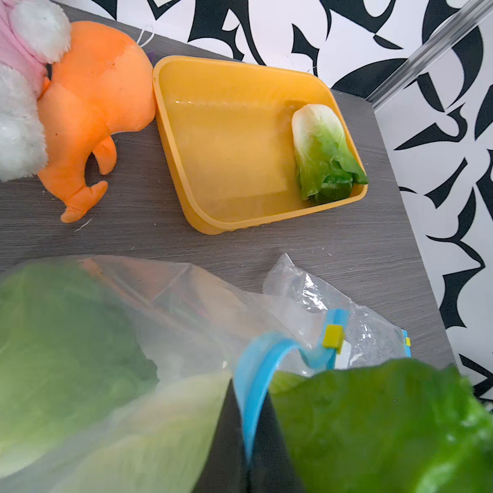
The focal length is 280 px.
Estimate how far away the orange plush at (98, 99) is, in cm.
30.6
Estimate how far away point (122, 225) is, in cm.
35.2
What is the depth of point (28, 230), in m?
0.305
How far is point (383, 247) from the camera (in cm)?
58.0
